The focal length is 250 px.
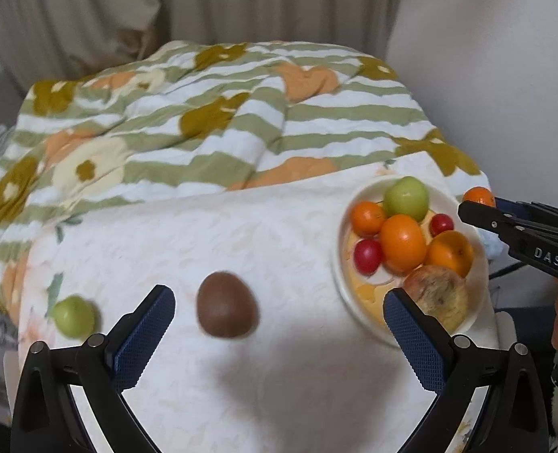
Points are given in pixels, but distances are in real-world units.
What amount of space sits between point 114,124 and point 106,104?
114 mm

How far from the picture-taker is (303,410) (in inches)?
7.31

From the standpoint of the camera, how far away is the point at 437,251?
0.715 ft

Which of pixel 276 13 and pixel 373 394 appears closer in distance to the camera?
pixel 373 394

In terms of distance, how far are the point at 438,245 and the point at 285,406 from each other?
0.722ft

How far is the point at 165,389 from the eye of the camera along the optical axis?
18.9 centimetres

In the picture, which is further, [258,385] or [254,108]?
[254,108]

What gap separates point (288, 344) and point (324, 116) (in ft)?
2.073

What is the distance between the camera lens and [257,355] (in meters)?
0.212

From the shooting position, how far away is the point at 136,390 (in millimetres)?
184

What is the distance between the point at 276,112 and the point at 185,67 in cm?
49.9

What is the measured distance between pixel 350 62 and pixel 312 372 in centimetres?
99.7

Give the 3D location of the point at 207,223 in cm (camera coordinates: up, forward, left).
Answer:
(0.3, 27.8, 8.2)

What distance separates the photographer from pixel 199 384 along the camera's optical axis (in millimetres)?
196

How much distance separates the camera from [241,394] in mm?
193

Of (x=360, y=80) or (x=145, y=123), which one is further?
(x=360, y=80)

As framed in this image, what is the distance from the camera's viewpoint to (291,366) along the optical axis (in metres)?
0.208

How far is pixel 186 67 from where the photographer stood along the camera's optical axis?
2.531 feet

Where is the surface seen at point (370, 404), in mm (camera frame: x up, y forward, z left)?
(-175, 185, -88)

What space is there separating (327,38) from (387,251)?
4.322 feet

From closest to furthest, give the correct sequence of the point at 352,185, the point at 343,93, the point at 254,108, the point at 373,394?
the point at 373,394
the point at 352,185
the point at 254,108
the point at 343,93

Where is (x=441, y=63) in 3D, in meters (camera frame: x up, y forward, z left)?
(0.615, 0.643, -0.622)

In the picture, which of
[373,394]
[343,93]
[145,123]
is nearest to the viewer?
[373,394]
